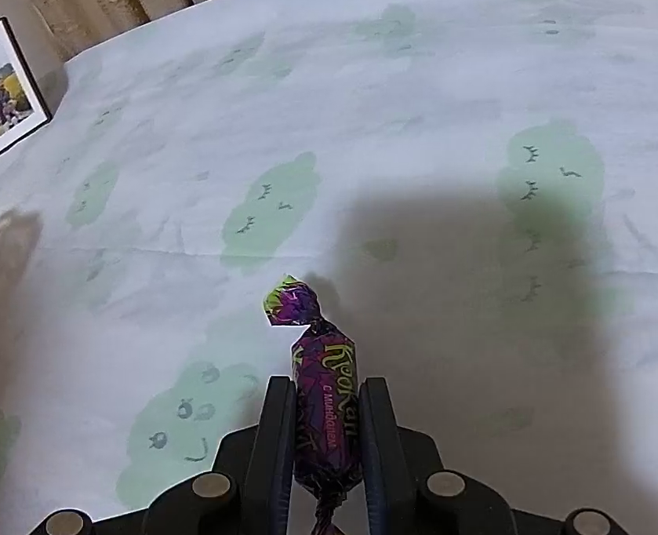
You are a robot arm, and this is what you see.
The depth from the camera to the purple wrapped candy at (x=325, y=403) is 11.8 cm.
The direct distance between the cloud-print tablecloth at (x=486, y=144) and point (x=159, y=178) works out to 18.8 cm.
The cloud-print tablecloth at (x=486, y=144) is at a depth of 19.9 cm.
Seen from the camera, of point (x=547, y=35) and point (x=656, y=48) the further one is point (x=547, y=35).
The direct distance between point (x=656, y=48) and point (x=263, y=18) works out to 31.8 cm.
